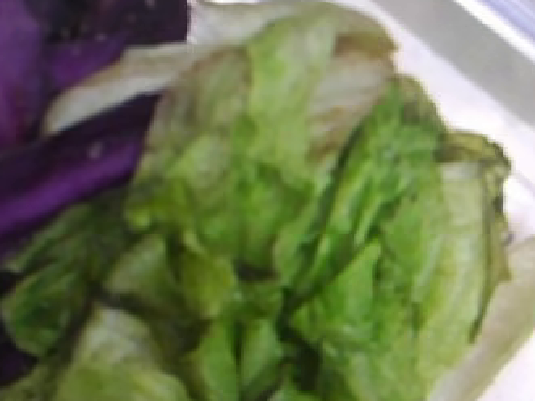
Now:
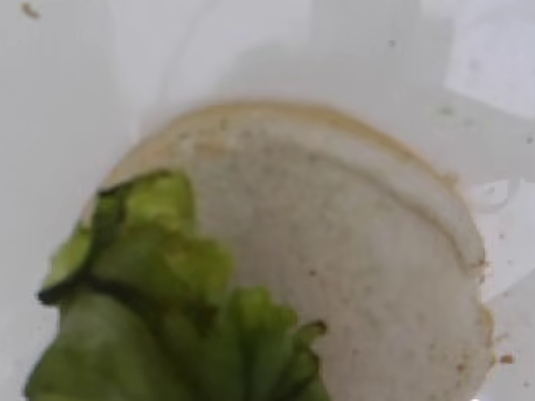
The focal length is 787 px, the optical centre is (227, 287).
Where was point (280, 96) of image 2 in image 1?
out of view
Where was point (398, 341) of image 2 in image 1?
out of view
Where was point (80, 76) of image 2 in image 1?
out of view
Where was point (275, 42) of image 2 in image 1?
out of view
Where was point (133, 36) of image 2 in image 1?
out of view
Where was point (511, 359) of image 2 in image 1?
out of view
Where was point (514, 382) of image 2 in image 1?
out of view
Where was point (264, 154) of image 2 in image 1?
out of view
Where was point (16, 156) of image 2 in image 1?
out of view
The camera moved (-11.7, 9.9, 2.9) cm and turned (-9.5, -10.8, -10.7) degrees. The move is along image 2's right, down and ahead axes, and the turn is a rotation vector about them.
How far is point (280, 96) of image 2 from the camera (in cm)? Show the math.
Match in image 1: out of view, so can't triangulate
Depth by eye ≈ 16.3 cm
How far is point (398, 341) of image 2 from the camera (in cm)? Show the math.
Match in image 1: out of view, so can't triangulate
Depth by eye ≈ 16.5 cm
